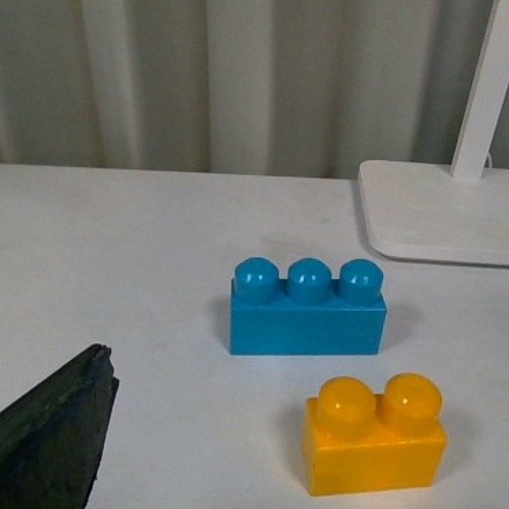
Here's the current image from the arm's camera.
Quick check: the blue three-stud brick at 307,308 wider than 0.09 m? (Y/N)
N
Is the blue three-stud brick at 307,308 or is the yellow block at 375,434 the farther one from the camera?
the blue three-stud brick
